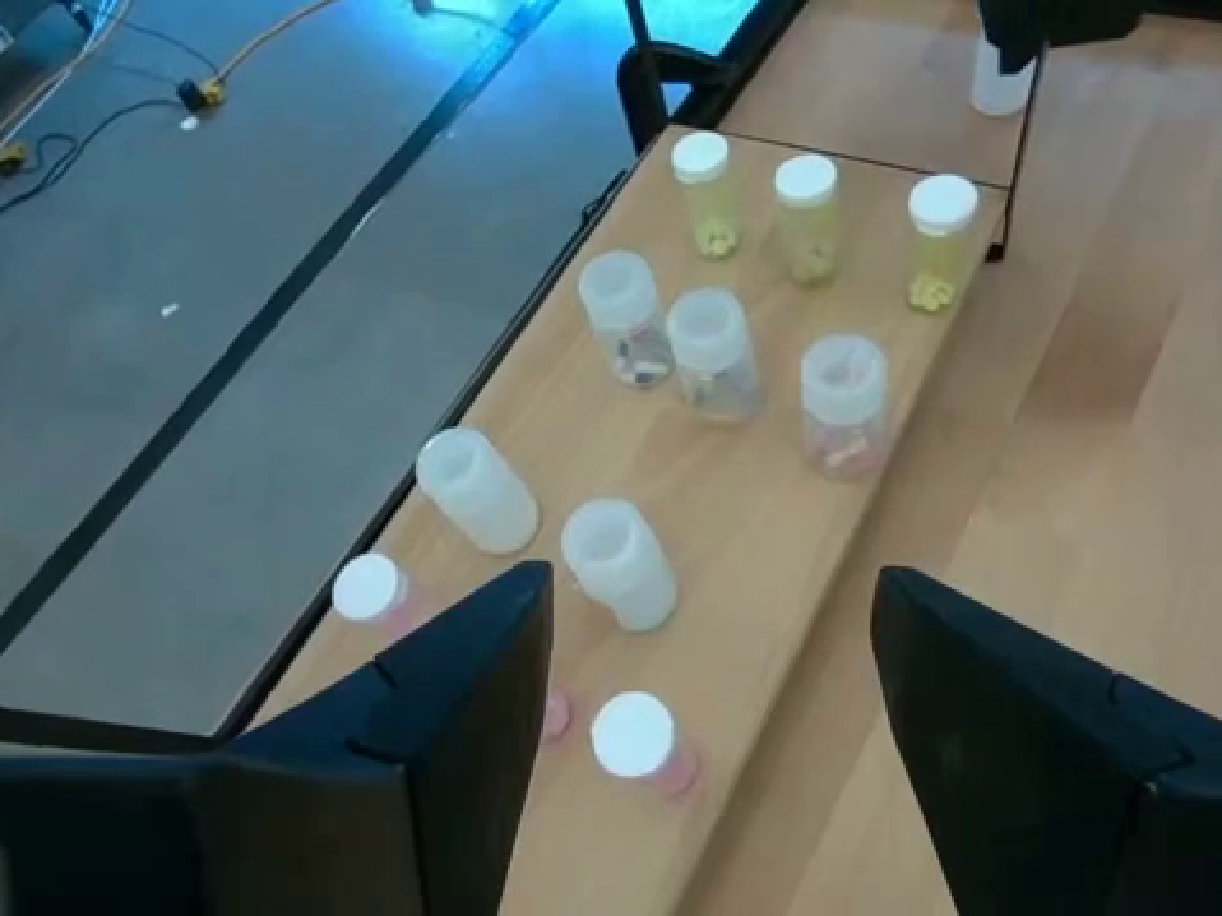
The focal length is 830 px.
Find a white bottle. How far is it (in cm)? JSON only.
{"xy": [473, 486], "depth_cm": 32.9}
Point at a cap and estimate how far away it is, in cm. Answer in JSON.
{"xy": [631, 728], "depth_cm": 26.2}
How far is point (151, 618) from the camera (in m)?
1.550
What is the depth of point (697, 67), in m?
0.540
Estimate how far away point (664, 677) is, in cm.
33.1
